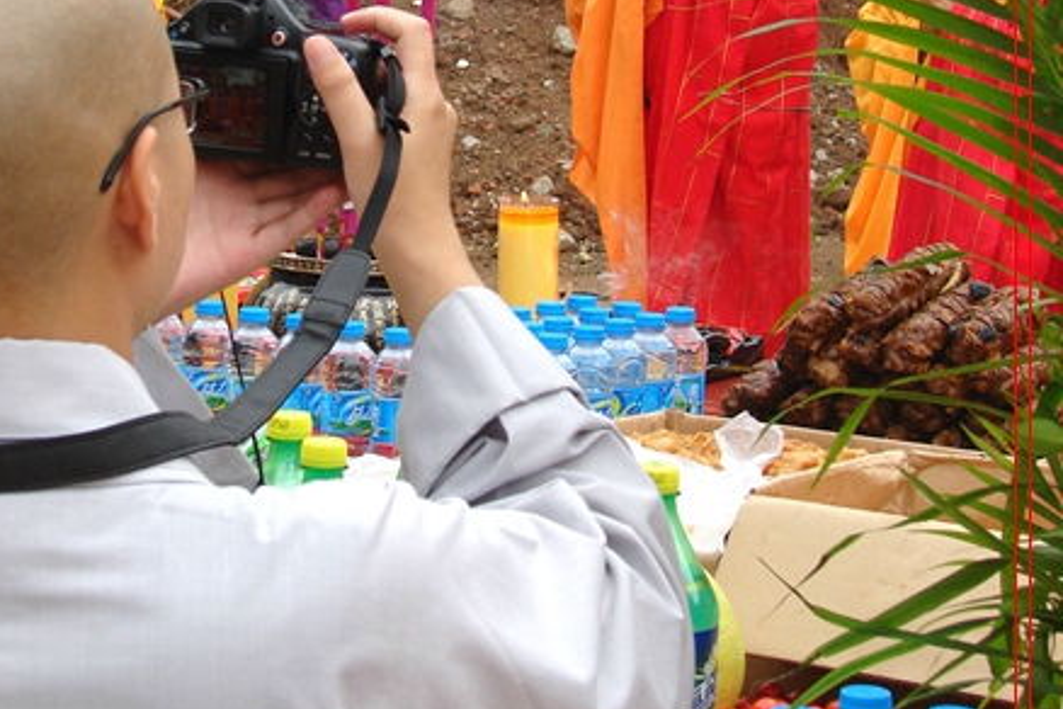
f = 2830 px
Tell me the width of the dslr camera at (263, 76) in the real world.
0.13 metres
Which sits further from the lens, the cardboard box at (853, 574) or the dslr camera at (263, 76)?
the cardboard box
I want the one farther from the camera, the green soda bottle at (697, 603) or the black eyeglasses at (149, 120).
the green soda bottle
